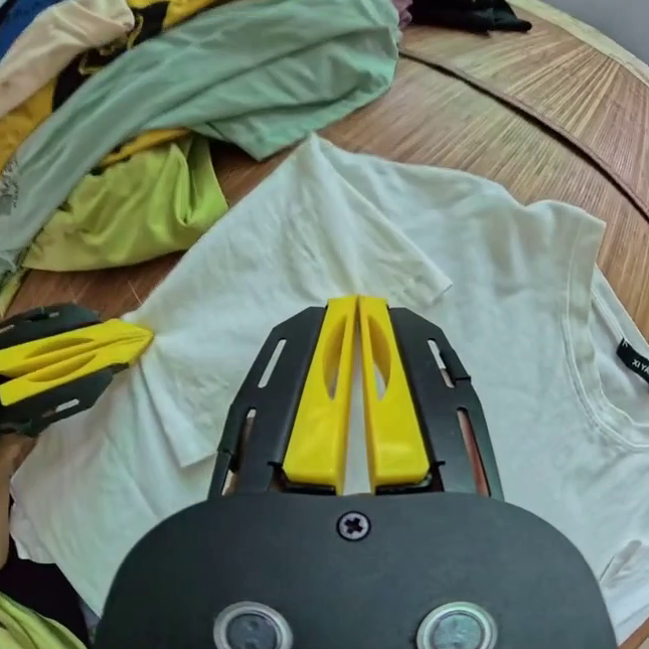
Q: Tell me the depth offset from pixel <333, 240> to pixel <264, 146>. Reply in plain English.
A: Around 4.1 centimetres deeper.
Q: Between pixel <564, 489> and pixel <226, 357>, what's the distance? Reply in plain English.
A: Roughly 26.3 centimetres.
Q: Is pixel <564, 489> less than 6 centimetres from the camera? Answer yes or no.
A: No.
